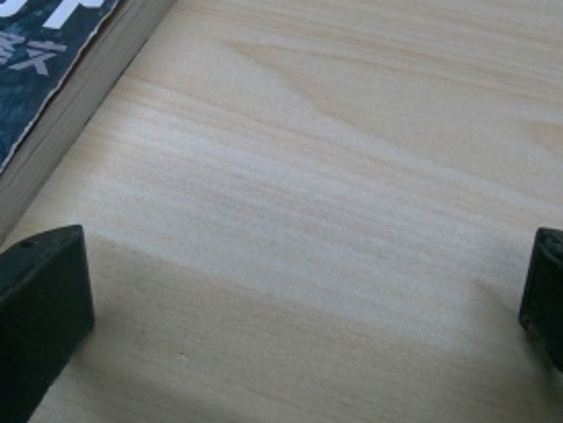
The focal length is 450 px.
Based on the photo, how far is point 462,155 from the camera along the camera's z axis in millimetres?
119

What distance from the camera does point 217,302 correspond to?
0.328 feet

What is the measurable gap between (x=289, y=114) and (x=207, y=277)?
5.1 cm

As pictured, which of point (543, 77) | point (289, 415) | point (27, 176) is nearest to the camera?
point (289, 415)

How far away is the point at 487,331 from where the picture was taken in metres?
0.099

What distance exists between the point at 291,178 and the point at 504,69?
0.240ft

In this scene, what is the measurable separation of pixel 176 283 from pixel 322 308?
0.034 m

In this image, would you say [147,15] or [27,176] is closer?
[27,176]

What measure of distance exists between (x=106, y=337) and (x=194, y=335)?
1.9cm

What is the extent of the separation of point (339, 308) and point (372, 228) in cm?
2.2

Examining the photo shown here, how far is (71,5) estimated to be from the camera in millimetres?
133

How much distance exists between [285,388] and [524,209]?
7.3 centimetres

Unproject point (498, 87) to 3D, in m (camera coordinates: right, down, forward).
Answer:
(0.062, -0.035, 0.130)

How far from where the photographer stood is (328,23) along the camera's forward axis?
0.140m

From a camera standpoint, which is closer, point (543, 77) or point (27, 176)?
point (27, 176)

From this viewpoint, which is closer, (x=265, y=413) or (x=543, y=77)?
(x=265, y=413)

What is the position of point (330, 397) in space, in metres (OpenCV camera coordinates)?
(0.010, 0.038, 0.092)

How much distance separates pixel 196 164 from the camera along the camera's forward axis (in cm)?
11.6

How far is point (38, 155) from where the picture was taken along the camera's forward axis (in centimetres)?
11.3

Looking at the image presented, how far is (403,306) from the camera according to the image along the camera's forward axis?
0.330 ft

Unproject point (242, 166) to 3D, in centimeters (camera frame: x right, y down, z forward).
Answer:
(-1.0, -1.2, 11.6)

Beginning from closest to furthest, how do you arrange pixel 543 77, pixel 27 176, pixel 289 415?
pixel 289 415, pixel 27 176, pixel 543 77

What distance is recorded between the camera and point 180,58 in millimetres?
132
